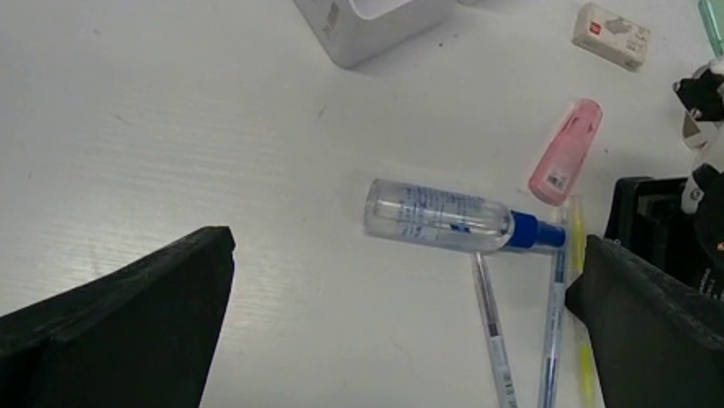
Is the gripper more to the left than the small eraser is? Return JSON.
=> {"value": true}
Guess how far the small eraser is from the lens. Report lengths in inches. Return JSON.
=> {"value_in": 18.6}
